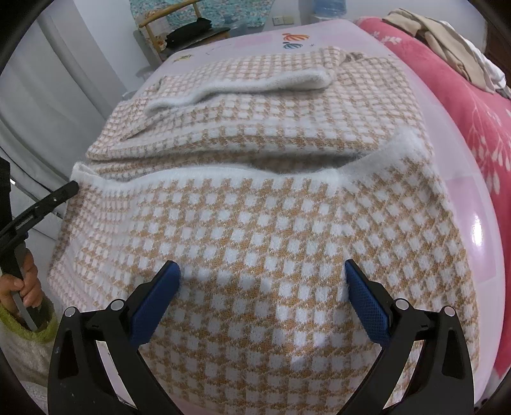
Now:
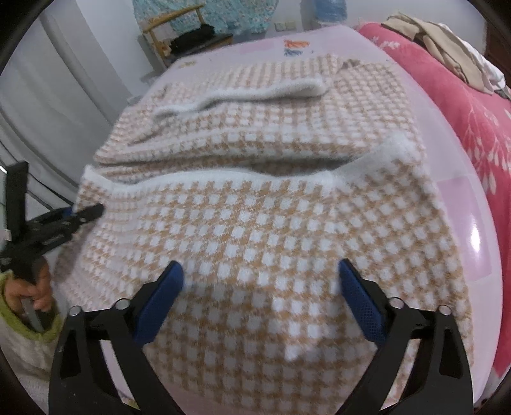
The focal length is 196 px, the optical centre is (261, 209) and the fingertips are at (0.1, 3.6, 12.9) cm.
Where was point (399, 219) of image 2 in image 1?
[408, 220]
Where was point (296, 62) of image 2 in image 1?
[297, 54]
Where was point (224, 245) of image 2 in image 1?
[224, 249]
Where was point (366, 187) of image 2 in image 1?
[374, 186]
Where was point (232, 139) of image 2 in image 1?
[230, 133]
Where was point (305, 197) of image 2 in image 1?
[309, 196]
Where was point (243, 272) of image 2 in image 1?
[244, 278]
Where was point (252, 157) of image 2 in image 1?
[252, 153]
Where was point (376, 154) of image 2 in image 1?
[385, 152]
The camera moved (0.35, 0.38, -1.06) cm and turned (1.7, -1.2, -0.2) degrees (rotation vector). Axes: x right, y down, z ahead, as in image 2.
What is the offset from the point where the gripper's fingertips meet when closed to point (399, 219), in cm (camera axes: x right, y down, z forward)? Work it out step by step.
Match in image 1: (408, 220)
Lens distortion: too large to triangulate
Depth ≈ 10.9 cm
Right of the camera ≈ 9.4 cm
Down from the camera ≈ 0.7 cm
Offset = (right, down, depth) - fingertips = (9.4, 0.7, 10.9) - (0.1, 3.6, 12.9) = (9.3, -2.9, -2.0) cm
Between the fingers? no
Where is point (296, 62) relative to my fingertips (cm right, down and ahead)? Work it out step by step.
Match in image 1: (297, 54)
Lens distortion: too large to triangulate
Depth ≈ 20.5 cm
Right of the camera ≈ 4.6 cm
Down from the camera ≈ -19.7 cm
Offset = (right, down, depth) - fingertips = (4.6, -19.7, 20.5) - (0.1, 3.6, 12.9) = (4.5, -23.3, 7.6) cm
Between the fingers? no
